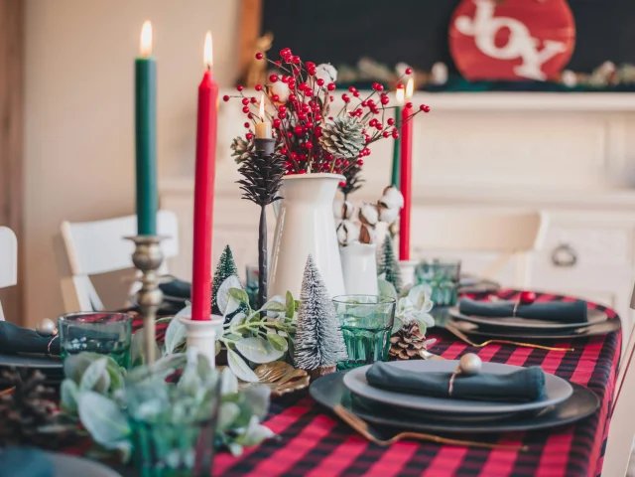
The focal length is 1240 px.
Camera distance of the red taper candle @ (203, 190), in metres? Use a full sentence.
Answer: The estimated depth of the red taper candle @ (203, 190) from the camera is 1.32 meters.
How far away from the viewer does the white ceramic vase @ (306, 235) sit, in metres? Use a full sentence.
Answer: The white ceramic vase @ (306, 235) appears at a camera distance of 1.67 meters.
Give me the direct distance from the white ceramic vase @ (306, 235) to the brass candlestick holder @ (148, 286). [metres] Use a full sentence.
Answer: A string stretched from the white ceramic vase @ (306, 235) to the brass candlestick holder @ (148, 286) would measure 0.44 meters.
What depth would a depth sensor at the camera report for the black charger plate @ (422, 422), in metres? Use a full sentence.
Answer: The black charger plate @ (422, 422) lies at roughly 1.33 meters from the camera.
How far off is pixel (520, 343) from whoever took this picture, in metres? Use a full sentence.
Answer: Pixel (520, 343) has a depth from the camera of 1.86 meters.
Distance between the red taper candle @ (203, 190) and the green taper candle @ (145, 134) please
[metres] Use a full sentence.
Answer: The real-world distance between the red taper candle @ (203, 190) and the green taper candle @ (145, 134) is approximately 0.12 meters.
